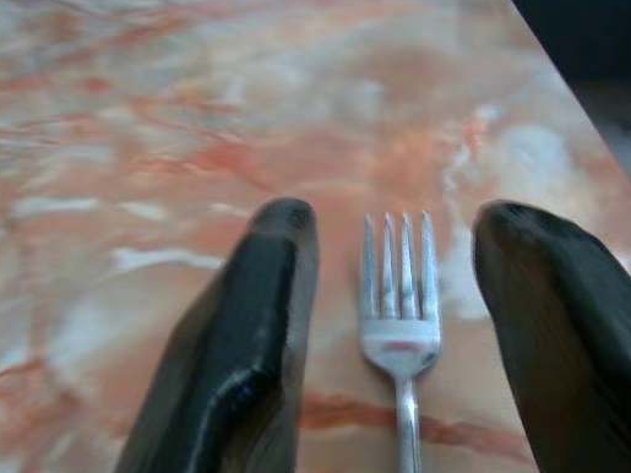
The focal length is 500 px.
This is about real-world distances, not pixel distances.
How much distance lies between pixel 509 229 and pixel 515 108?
170mm

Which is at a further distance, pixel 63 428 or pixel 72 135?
pixel 72 135

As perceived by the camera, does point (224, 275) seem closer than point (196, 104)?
Yes

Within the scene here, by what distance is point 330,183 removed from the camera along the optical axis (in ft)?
0.67

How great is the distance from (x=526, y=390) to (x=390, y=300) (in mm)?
71

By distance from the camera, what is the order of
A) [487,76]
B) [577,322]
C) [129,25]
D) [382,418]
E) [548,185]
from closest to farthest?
[577,322] < [382,418] < [548,185] < [487,76] < [129,25]

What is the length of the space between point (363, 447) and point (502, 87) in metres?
0.19

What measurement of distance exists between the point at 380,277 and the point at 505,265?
0.245 feet

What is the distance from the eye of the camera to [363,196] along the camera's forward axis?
7.64 inches

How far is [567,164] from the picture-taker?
0.647 ft

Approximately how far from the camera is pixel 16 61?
34.0 centimetres

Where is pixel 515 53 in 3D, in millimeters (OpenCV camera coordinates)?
(109, -100, 270)

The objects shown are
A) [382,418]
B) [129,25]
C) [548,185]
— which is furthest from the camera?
[129,25]

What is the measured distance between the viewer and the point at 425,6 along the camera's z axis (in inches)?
12.91

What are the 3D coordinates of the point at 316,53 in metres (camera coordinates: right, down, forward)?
(0.001, -0.108, 0.294)

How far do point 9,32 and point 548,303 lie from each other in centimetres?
44.6

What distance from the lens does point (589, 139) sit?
0.21m

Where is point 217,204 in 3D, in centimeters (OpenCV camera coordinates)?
(-4.0, -1.3, 20.2)

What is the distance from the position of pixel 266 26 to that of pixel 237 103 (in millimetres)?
103

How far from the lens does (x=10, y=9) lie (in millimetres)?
427

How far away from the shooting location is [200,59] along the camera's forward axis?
30.9cm

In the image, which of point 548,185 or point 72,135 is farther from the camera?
point 72,135

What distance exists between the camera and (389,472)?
0.12 metres
